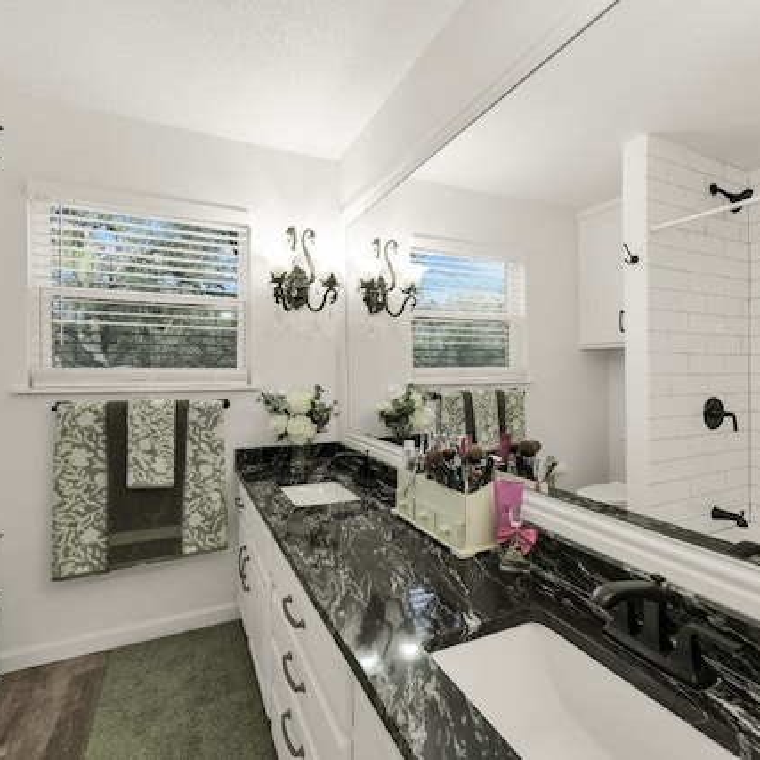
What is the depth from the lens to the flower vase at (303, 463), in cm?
242.8
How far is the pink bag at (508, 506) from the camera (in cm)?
118.7
